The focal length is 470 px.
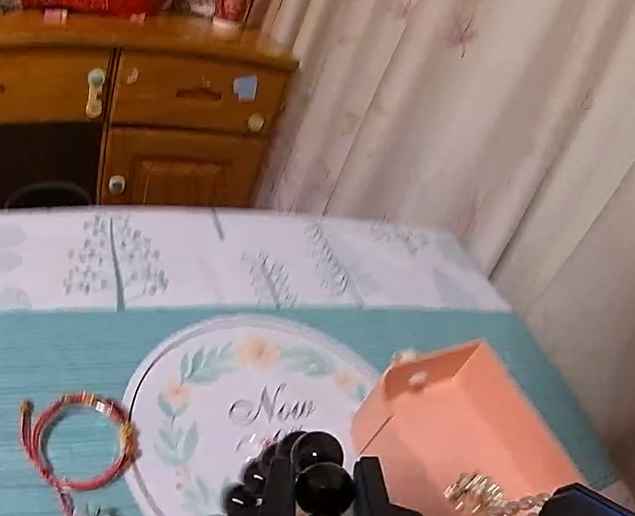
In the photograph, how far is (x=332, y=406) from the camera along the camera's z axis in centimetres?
31.6

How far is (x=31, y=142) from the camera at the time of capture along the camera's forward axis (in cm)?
75.0

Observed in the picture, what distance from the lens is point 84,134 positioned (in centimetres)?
79.0

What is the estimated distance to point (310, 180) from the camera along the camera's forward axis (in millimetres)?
848

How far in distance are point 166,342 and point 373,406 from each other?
0.490ft

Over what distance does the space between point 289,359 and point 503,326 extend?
10.57 inches

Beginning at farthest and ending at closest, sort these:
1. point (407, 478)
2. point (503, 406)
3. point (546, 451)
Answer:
point (503, 406) → point (546, 451) → point (407, 478)

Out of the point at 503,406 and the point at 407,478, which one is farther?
the point at 503,406

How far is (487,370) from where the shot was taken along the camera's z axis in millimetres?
351

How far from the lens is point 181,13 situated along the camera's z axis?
1.007 m

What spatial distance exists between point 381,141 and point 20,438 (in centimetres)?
58.6

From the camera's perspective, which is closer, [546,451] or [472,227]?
[546,451]

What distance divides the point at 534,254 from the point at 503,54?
0.273 m

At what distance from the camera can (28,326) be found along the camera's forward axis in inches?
10.97

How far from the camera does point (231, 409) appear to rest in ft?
0.938

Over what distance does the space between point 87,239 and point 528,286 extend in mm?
476

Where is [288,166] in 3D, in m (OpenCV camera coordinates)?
(-0.057, -0.183, 0.915)

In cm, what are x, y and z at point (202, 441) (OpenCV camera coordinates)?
(-7.0, 10.9, 25.9)

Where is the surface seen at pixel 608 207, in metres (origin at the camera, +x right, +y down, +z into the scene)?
(0.290, -0.066, 0.405)

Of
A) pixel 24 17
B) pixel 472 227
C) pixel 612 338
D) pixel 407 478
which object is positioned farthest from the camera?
pixel 24 17

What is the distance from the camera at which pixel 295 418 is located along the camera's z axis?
0.296 meters

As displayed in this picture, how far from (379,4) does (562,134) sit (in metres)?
0.389
